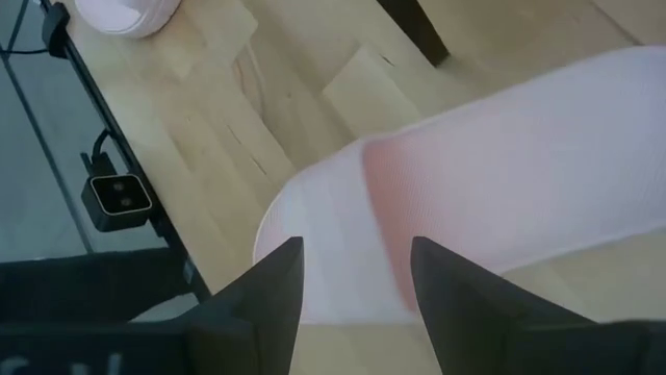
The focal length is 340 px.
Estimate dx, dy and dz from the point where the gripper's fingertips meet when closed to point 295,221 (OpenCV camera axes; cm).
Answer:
(-3.2, 0.0, 9.0)

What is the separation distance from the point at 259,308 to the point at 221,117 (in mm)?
257

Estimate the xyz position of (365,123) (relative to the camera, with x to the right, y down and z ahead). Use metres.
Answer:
(0.023, -0.044, 0.225)

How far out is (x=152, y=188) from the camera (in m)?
0.35

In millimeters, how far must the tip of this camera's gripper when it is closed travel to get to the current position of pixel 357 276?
69

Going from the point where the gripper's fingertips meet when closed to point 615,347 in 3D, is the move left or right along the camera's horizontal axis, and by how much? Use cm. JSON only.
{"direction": "right", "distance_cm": 2.3}

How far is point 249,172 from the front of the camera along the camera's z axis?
280 mm

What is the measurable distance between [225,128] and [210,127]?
0.059 ft

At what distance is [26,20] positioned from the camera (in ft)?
1.51

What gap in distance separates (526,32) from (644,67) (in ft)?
0.18

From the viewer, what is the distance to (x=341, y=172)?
17.4 cm

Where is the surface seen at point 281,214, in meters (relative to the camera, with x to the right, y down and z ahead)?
(-0.032, 0.015, 0.216)

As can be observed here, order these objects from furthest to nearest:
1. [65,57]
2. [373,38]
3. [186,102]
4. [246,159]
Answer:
[65,57], [186,102], [246,159], [373,38]

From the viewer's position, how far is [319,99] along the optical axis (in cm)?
24.1

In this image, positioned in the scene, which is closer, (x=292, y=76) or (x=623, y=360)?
(x=623, y=360)

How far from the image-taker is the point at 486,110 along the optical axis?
0.18 meters

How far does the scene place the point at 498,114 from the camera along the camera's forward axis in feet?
0.59

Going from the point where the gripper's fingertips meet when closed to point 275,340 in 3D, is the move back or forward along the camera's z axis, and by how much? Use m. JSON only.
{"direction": "back", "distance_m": 0.040}

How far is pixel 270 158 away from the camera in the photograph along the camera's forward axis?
0.879ft

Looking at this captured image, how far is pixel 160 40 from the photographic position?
0.32 metres

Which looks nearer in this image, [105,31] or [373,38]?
[373,38]

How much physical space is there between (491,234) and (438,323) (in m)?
0.12

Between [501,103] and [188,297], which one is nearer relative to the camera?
[501,103]

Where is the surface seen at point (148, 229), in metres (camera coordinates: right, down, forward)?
(-0.189, 0.040, 0.347)

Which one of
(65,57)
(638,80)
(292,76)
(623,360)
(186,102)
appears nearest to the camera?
(623,360)

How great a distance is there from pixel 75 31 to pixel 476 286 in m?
0.51

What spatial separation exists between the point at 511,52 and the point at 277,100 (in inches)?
6.28
